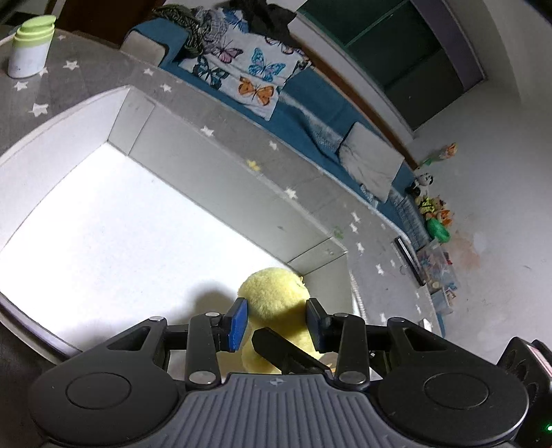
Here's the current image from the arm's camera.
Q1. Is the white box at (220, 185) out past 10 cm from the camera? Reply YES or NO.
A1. YES

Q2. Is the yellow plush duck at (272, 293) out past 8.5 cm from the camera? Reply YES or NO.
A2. YES

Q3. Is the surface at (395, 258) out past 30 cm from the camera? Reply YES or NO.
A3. YES

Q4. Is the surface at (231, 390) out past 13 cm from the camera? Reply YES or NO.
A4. NO

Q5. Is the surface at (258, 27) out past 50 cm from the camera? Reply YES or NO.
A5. YES

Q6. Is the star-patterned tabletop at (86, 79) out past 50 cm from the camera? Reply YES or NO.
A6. NO

